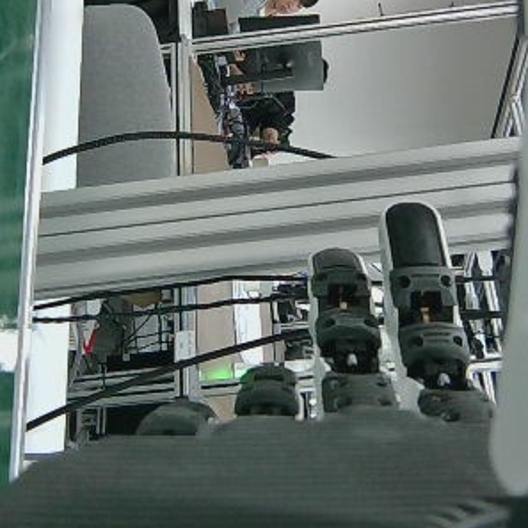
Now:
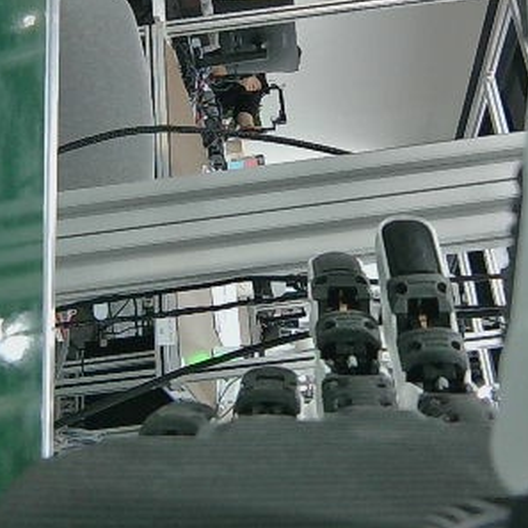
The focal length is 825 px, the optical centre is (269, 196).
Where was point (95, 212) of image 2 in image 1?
[89, 210]
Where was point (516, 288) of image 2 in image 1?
on the gripper
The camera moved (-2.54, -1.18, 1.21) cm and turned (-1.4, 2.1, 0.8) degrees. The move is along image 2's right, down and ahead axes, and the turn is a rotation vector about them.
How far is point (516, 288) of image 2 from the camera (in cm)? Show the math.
In image 1: it moves with the camera, so can't triangulate
Depth ≈ 7.0 cm
